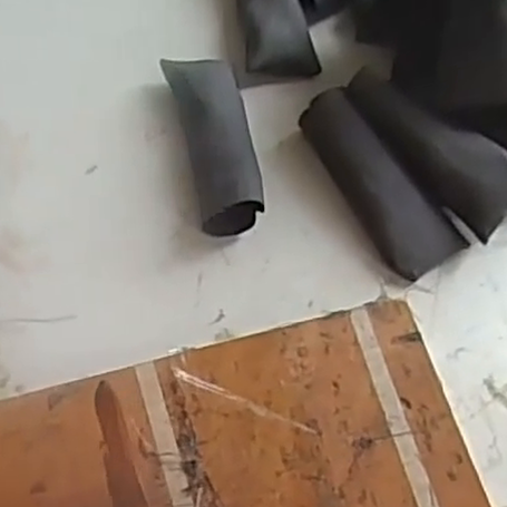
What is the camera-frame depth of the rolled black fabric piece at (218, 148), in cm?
42.9
